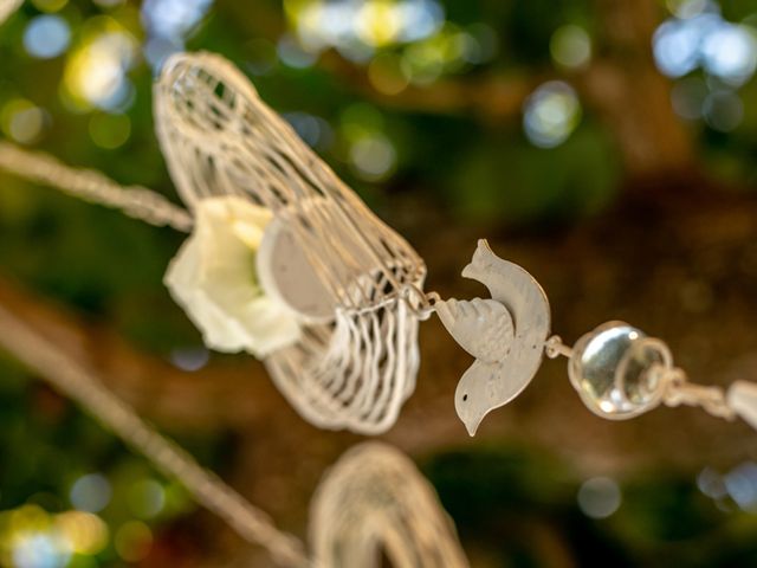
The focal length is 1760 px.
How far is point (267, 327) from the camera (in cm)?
57.8
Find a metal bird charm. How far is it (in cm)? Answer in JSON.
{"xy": [497, 334], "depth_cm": 45.4}
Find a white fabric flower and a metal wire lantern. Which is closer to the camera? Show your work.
White fabric flower: at (230, 281), depth ≈ 58.2 cm
Metal wire lantern: at (303, 245), depth ≈ 52.6 cm
Comparison: 52.6 < 58.2
Closer: metal wire lantern
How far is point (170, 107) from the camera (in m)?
0.57
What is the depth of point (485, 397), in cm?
45.2
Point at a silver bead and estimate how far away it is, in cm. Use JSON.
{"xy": [619, 370], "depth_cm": 45.4}
